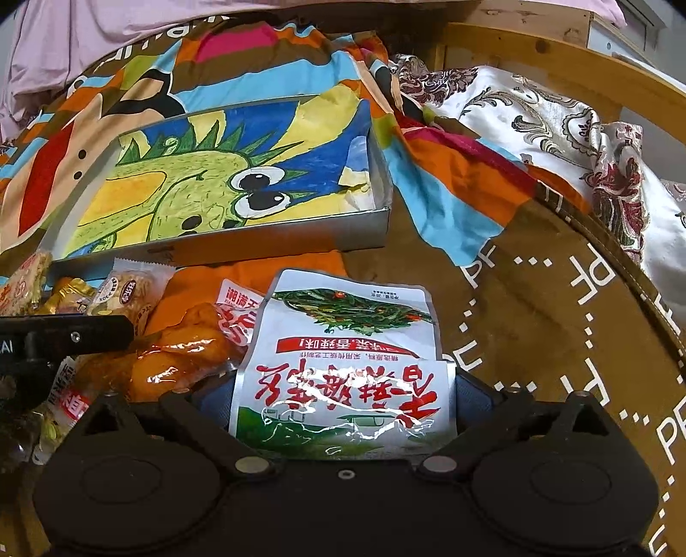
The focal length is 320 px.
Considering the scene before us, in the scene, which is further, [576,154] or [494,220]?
[576,154]

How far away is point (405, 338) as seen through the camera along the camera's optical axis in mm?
133

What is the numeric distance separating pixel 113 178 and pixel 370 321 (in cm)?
40.2

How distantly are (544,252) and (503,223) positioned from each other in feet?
0.134

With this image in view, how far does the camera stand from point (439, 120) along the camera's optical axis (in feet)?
0.951

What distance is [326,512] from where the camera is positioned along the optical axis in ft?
0.147

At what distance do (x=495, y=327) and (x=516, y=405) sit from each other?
0.296ft

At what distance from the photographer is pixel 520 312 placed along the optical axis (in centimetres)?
15.4

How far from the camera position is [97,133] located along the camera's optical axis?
0.327m

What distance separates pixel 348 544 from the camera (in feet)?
0.122

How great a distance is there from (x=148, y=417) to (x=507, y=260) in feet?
0.621

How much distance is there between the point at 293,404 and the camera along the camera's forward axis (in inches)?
4.27

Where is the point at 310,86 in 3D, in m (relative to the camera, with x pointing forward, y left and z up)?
(0.403, 0.056, 0.311)

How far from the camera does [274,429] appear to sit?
10.4cm

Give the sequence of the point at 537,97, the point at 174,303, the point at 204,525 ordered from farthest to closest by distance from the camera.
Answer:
the point at 537,97
the point at 174,303
the point at 204,525

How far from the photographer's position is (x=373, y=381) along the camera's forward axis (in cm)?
11.4

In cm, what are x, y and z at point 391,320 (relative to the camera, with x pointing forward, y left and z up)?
(14.2, -1.9, -1.1)

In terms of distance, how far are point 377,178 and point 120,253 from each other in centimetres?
21.5

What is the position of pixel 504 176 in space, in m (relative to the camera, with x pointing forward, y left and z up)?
(0.200, -0.113, 0.086)

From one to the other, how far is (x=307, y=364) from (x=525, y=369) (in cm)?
10.5

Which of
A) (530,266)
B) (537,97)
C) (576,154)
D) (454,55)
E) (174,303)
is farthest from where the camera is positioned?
(454,55)

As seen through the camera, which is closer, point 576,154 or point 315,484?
point 315,484

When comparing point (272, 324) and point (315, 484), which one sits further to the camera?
point (272, 324)
